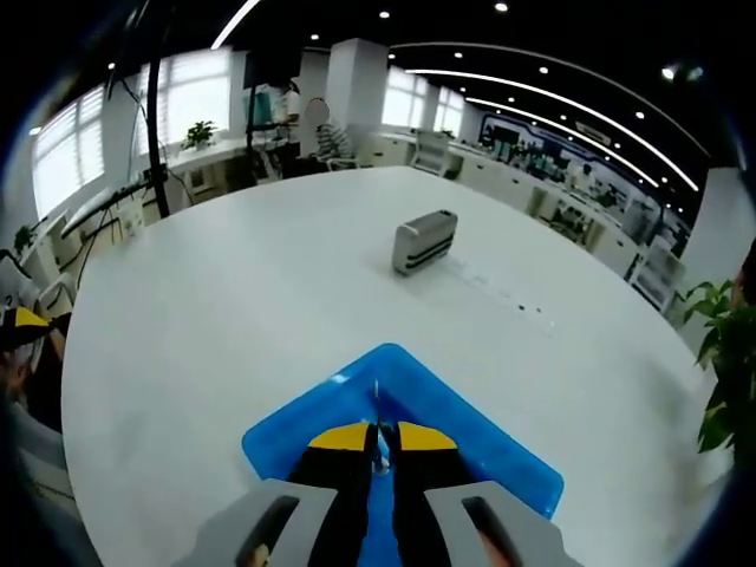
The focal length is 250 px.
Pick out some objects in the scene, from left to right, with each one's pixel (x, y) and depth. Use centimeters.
- office chair: [358, 137]; 192.6 cm
- white cabinet: [385, 151]; 281.9 cm
- blue plastic tray: [388, 383]; 18.0 cm
- small metal object: [421, 241]; 29.8 cm
- office chair: [431, 155]; 239.0 cm
- white cabinet: [482, 175]; 211.8 cm
- white cabinet: [514, 190]; 196.5 cm

